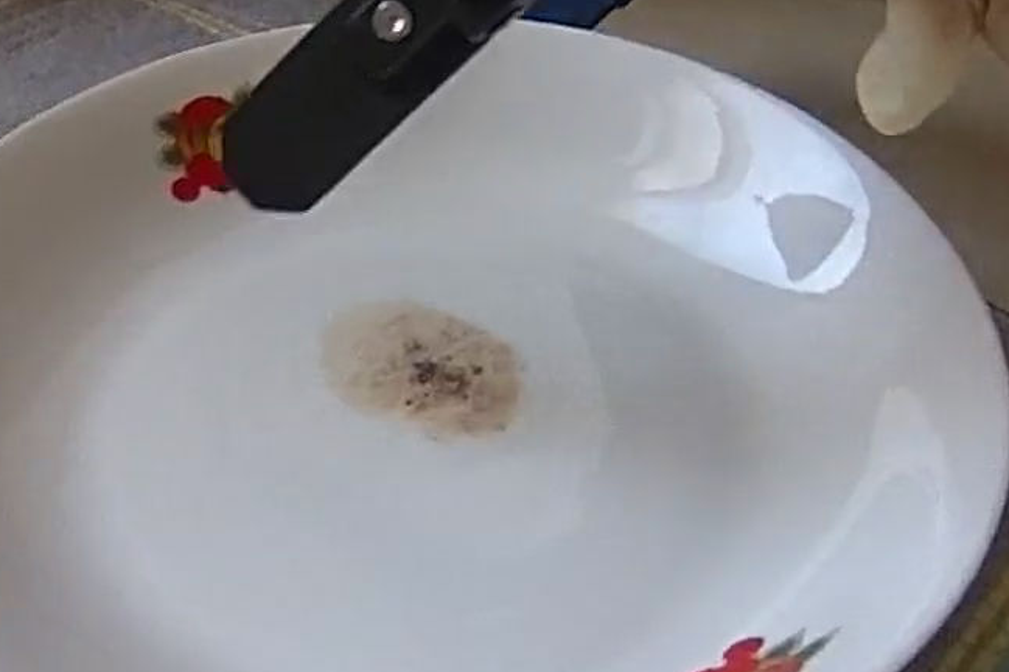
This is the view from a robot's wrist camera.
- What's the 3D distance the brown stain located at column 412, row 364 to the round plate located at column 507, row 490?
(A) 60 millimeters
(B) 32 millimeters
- B
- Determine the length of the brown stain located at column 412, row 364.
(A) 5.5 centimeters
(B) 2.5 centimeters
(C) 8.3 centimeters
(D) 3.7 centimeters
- D
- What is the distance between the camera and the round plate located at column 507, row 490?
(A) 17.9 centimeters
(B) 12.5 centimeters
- A
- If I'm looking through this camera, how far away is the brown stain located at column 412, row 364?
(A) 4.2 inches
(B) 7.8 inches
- B
